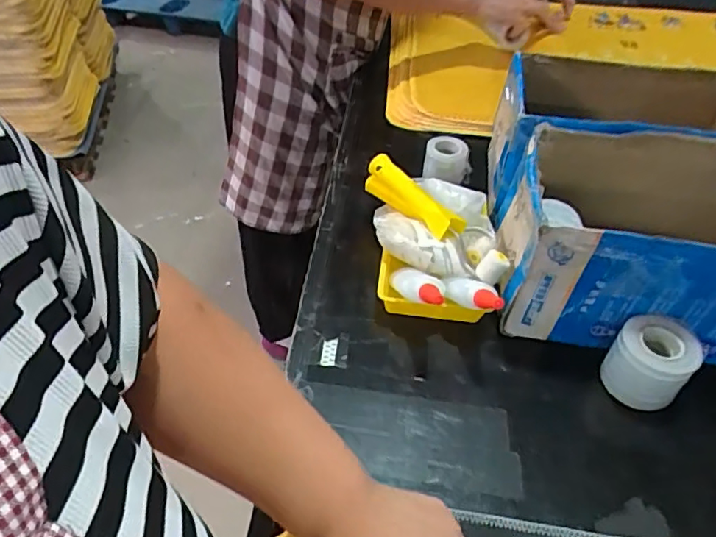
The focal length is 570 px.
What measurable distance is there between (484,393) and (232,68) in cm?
74.2

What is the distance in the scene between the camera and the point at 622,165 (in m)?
0.618

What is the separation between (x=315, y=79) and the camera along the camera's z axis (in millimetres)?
973

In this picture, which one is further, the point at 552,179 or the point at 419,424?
the point at 552,179

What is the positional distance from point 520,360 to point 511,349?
0.014 metres

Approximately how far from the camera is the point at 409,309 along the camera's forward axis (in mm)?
600

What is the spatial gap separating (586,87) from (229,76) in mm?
607

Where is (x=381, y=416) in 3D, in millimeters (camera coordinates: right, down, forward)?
(21, 137, 533)

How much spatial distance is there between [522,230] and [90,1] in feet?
7.875

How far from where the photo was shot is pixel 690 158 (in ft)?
1.993

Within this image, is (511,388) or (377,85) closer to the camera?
(511,388)

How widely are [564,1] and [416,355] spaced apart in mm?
734

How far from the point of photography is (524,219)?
0.591 meters

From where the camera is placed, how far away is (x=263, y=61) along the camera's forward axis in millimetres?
938

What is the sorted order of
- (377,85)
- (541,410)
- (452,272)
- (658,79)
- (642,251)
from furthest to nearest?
1. (377,85)
2. (658,79)
3. (452,272)
4. (541,410)
5. (642,251)

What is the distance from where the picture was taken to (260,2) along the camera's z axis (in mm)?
890

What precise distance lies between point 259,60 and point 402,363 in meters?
0.605

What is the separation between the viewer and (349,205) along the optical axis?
743mm

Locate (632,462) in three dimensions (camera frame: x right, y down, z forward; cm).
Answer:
(24.1, 17.1, 51.9)

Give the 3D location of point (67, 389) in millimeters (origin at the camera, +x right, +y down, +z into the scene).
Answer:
(-94, 39, 182)

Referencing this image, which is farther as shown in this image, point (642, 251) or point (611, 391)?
point (611, 391)

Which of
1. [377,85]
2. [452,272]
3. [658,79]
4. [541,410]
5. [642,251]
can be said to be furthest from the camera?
[377,85]

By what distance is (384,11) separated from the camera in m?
0.882
